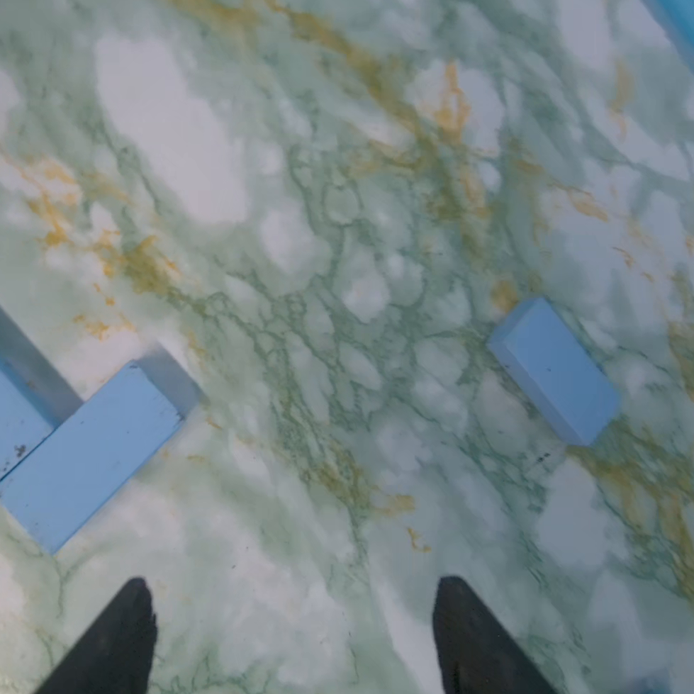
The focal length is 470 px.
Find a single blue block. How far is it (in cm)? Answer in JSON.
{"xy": [554, 370], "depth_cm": 21.4}
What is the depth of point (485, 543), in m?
0.215
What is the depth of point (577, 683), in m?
0.221
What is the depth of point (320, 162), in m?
0.210
